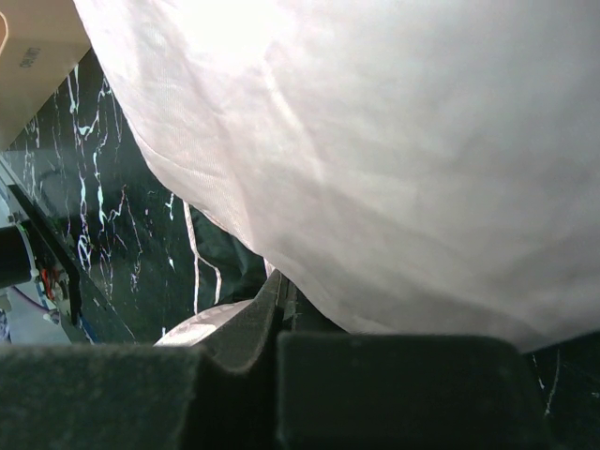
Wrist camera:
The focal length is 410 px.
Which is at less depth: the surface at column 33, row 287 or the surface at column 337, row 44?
surface at column 337, row 44

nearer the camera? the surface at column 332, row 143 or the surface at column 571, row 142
surface at column 571, row 142

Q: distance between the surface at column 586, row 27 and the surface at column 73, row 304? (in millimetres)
432

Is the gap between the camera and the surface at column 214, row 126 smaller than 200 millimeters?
yes

